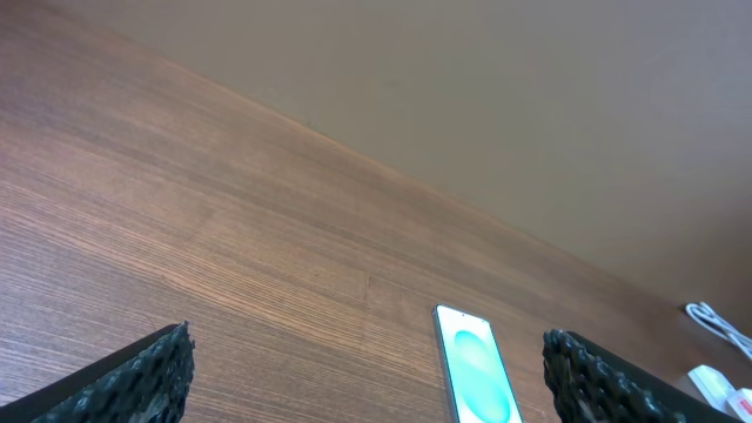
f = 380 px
The phone — how far ahead of the fingertips along the approach axis?
Options: 6.4 cm | 10.2 cm | 16.1 cm | 4.0 cm
=> 16.1 cm
Up or down, in the image from the gripper's camera, to point the fingers at the phone?
Options: down | up
=> down
Relative to the gripper, how far over to the left or right is the phone?
Options: left: 9.0 cm | right: 9.0 cm
=> right: 9.0 cm
